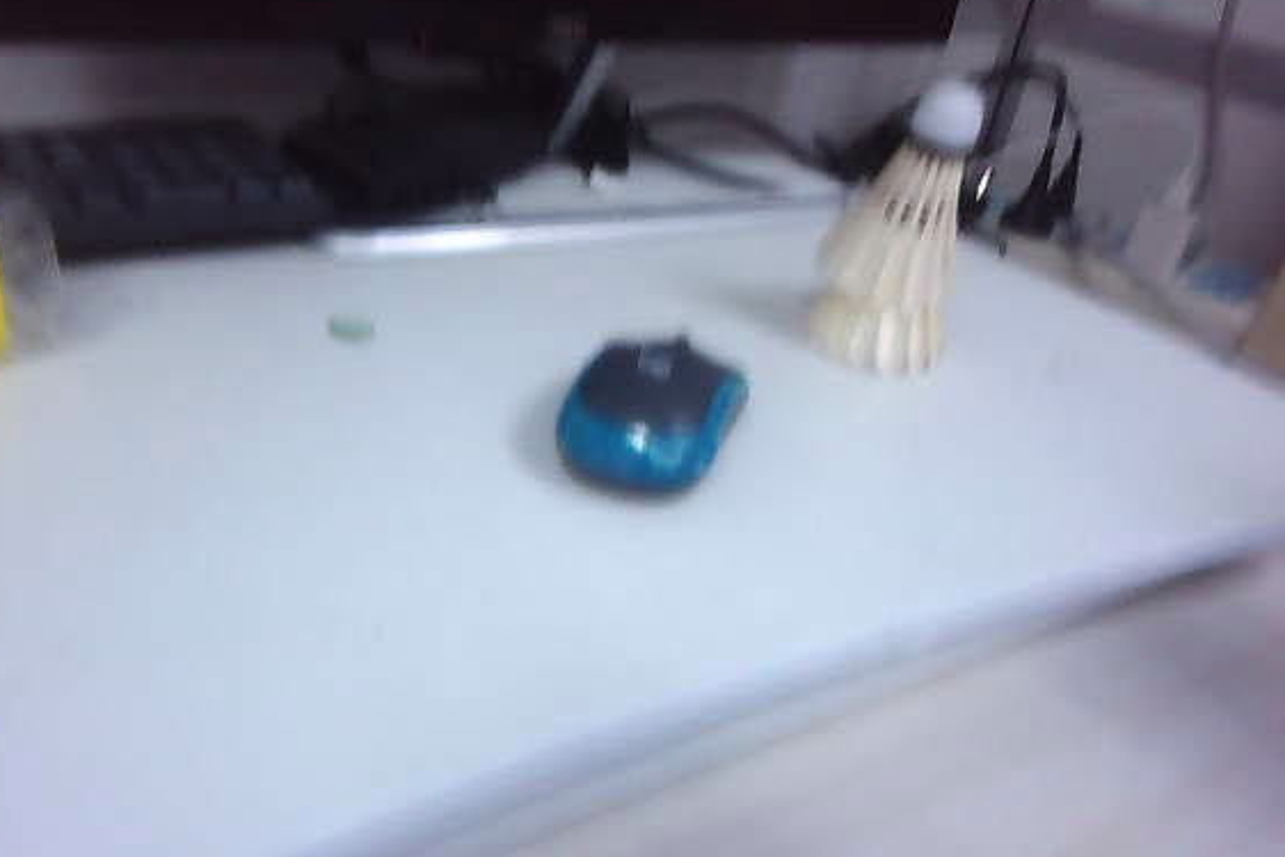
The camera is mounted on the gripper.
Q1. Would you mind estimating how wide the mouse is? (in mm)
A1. About 51 millimeters

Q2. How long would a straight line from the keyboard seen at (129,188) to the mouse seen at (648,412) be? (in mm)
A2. About 262 millimeters

